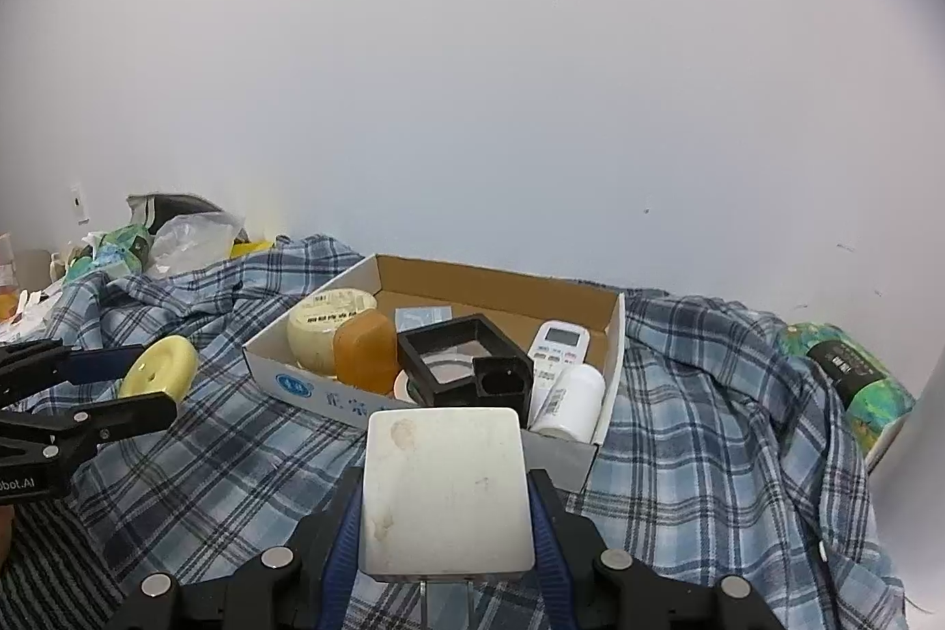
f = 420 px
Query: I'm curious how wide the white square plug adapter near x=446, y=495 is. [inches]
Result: 1.7 in
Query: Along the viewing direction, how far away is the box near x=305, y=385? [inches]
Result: 10.1 in
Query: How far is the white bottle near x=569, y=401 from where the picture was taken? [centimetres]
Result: 20.9 cm
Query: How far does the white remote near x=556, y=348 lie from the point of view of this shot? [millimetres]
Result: 301 mm
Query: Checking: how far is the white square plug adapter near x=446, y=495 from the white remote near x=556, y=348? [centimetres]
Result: 21.8 cm
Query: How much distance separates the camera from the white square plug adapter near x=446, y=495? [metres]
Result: 0.106 m
